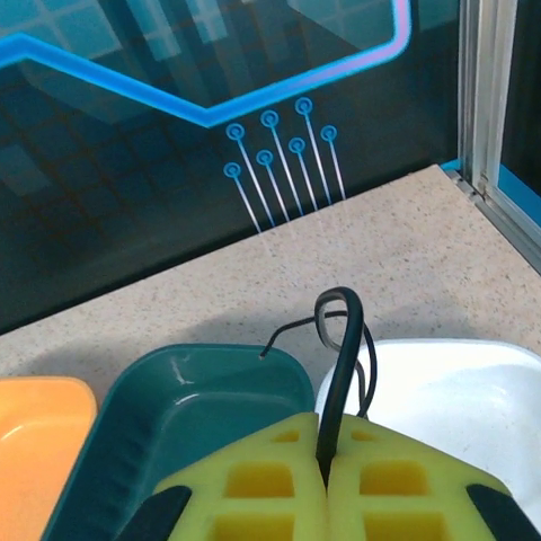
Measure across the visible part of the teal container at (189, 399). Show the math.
Actual size ≈ 17.1 cm
Opposite edges: (64, 489), (278, 350)
Size in pixels = sqrt((278 - 64)^2 + (489 - 350)^2) = 255 px
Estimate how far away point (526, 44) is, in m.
0.399
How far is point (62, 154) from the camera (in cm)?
40.2
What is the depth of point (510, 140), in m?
0.487
